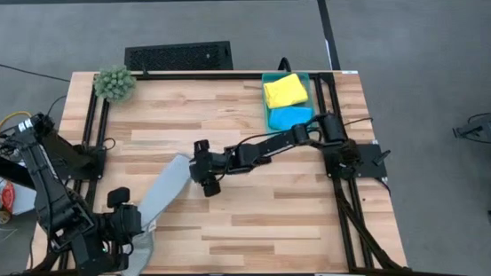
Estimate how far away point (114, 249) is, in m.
0.631
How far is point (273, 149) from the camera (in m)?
0.746
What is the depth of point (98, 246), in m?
0.535
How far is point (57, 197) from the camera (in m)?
0.528
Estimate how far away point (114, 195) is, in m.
0.691
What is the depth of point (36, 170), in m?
0.559
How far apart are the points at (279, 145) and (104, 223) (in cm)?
45.4
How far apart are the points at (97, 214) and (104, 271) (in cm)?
12.7
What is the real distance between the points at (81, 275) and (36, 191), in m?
0.178
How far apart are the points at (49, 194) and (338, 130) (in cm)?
64.7
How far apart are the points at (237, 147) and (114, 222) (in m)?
0.381
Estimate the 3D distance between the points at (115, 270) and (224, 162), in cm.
37.9
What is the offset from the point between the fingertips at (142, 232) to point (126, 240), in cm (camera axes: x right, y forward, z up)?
-1.8, -8.0, 1.2
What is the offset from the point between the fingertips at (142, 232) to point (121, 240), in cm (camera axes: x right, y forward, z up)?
-2.8, -8.7, 1.7
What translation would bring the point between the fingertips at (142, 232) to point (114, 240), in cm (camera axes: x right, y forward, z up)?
-4.1, -8.8, 1.6
